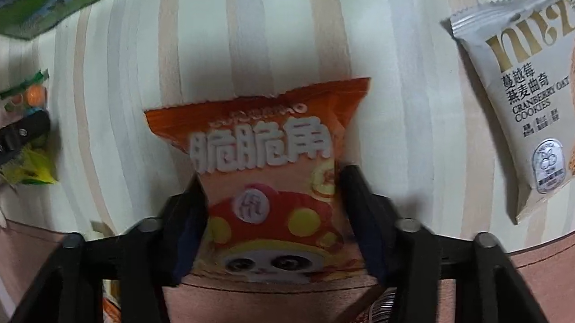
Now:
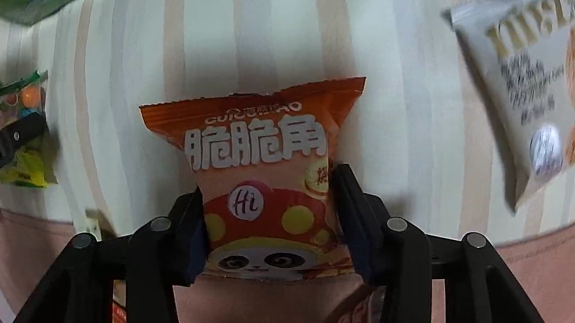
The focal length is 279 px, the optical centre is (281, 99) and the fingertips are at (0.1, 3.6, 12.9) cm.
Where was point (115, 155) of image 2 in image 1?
[116, 162]
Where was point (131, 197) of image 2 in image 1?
[133, 202]
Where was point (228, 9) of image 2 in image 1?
[219, 19]
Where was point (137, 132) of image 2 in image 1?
[136, 140]
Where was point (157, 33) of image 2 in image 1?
[151, 45]
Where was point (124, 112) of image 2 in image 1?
[123, 121]
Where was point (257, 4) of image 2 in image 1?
[248, 14]
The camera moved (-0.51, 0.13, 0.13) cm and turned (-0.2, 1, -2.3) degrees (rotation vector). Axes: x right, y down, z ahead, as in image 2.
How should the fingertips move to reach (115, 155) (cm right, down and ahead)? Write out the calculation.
In image 1: (116, 162)
Lens distortion: too large to triangulate
Estimated depth ≈ 13.0 cm
Right of the camera ≈ -9.0 cm
Down from the camera ≈ 3.0 cm
From the fingertips = (right, down, depth) - fingertips = (-9.0, 3.0, 13.0) - (0.1, 3.6, 12.9) = (-9.1, -0.6, 0.1) cm
Is that point where the fingertips would close? no
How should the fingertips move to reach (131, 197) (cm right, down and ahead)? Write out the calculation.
In image 1: (133, 202)
Lens distortion: too large to triangulate
Estimated depth ≈ 12.7 cm
Right of the camera ≈ -8.0 cm
Down from the camera ≈ 5.3 cm
From the fingertips = (right, down, depth) - fingertips = (-8.0, 5.3, 12.7) - (0.1, 3.6, 12.9) = (-8.1, 1.7, -0.2) cm
Is that point where the fingertips would close? no
